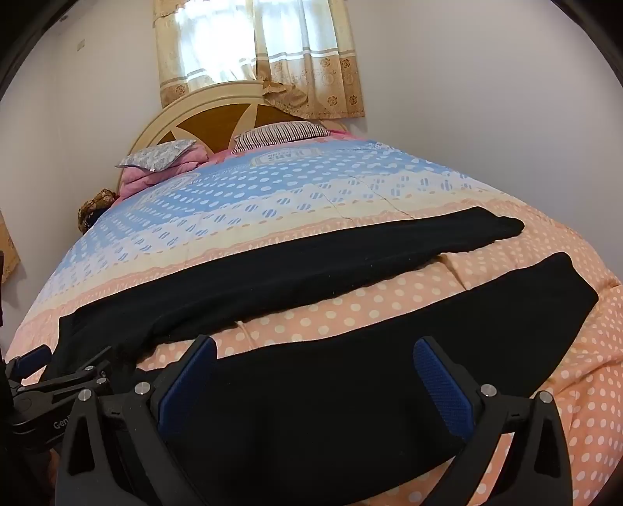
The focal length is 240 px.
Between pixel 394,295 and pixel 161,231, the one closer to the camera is pixel 394,295.
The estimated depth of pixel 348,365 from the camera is 16.8 centimeters.
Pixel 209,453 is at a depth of 11.7 centimeters.
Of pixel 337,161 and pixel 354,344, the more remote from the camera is pixel 337,161.
